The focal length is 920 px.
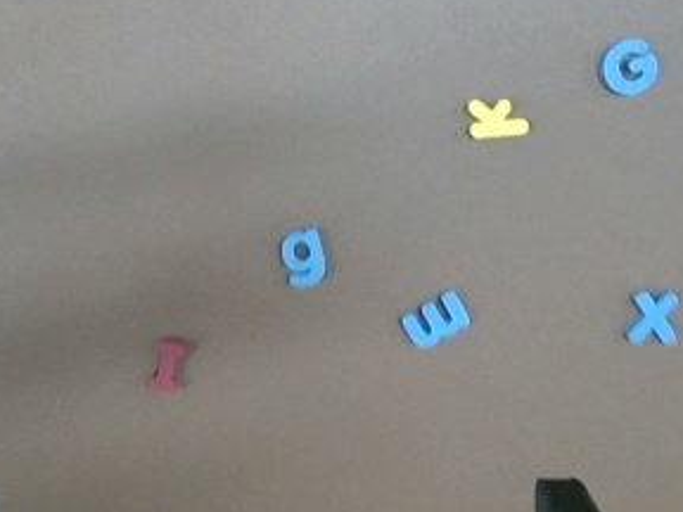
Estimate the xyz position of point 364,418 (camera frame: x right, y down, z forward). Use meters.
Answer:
(0.013, 0.097, 0.571)

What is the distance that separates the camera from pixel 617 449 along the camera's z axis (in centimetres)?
58.1

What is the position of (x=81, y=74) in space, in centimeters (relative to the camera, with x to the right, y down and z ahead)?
(-14.8, -10.3, 51.3)

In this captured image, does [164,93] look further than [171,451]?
No

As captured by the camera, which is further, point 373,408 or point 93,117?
point 373,408

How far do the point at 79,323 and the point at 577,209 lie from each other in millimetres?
302

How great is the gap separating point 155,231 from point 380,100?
0.15 meters

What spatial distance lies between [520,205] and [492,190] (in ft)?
0.06

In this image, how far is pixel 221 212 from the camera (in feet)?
1.76

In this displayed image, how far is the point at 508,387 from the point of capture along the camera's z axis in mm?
568

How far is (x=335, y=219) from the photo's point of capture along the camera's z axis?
0.54 meters

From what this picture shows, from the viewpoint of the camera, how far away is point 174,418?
56.8 cm

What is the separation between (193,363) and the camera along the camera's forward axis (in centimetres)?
55.9

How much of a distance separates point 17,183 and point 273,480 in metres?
0.24

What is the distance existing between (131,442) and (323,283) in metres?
0.15

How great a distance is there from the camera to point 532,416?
574 mm

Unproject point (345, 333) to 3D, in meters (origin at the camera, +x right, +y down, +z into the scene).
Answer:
(0.002, 0.045, 0.557)

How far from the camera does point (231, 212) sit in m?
0.54

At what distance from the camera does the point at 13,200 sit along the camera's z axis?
1.741 feet

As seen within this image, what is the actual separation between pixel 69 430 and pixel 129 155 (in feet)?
0.57
